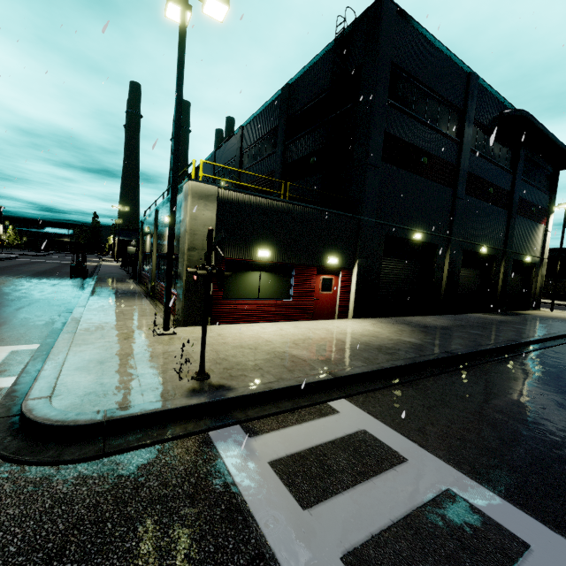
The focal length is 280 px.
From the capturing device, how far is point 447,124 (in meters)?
16.9

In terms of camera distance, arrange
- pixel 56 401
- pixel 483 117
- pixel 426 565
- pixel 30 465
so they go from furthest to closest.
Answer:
pixel 483 117
pixel 56 401
pixel 30 465
pixel 426 565

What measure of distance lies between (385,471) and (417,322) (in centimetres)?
1204

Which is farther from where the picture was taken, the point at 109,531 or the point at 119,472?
the point at 119,472

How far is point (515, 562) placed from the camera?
2.73 meters

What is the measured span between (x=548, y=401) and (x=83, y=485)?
9.07m

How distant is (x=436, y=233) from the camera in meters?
17.2

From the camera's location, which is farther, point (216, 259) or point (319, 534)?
point (216, 259)

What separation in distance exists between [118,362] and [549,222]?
35222 mm

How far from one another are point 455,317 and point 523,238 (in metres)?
12.8

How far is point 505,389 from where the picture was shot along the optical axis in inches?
280

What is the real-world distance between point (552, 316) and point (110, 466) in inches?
1211

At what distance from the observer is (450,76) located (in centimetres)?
1636

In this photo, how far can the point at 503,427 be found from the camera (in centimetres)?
523

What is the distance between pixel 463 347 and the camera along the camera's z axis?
1005 cm

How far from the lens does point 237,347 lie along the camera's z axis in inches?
311

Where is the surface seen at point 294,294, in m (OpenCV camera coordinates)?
(0.47, 0.47, 12.13)

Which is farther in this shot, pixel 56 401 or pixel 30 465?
pixel 56 401

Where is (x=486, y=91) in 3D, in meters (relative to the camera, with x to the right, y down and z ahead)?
(13.37, -12.56, 18.56)

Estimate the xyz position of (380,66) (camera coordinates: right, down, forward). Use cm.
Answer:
(454, -1005, 1316)

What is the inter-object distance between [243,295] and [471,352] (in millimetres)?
8204

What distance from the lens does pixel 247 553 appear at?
2.61m

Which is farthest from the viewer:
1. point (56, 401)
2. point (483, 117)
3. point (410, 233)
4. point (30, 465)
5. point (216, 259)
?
point (483, 117)
